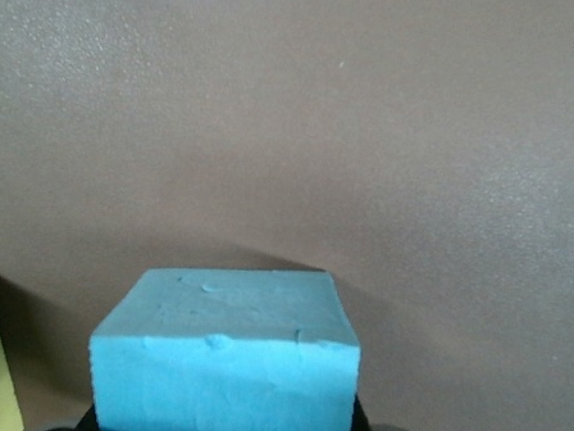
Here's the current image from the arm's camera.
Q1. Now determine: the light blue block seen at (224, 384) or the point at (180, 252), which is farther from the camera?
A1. the point at (180, 252)

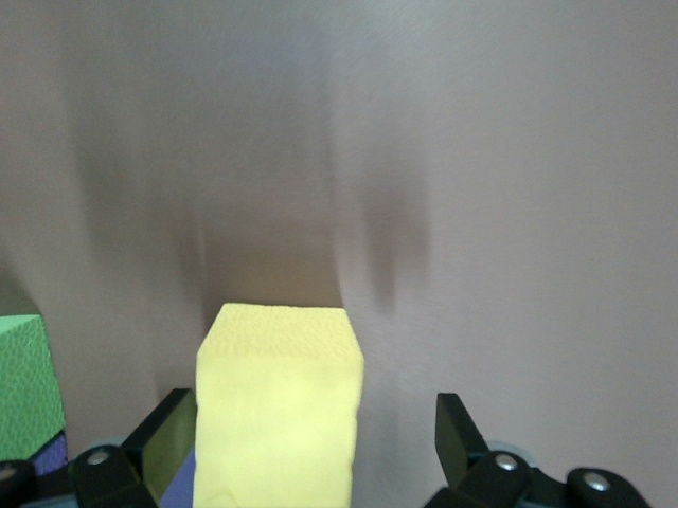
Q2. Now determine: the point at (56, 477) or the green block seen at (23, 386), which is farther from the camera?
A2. the green block seen at (23, 386)

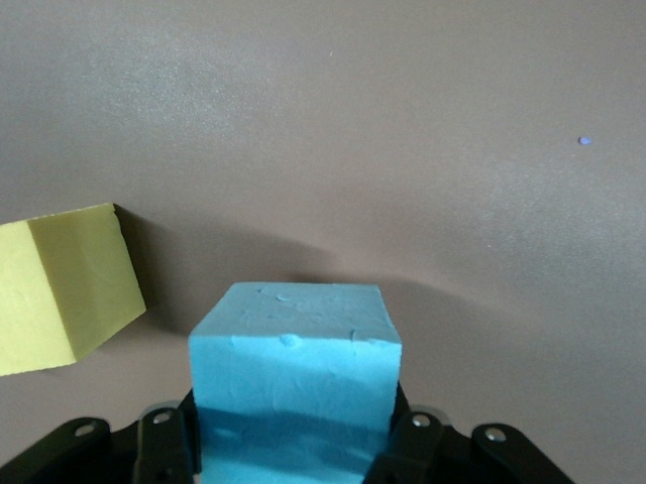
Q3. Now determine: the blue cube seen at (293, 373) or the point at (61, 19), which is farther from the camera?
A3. the point at (61, 19)

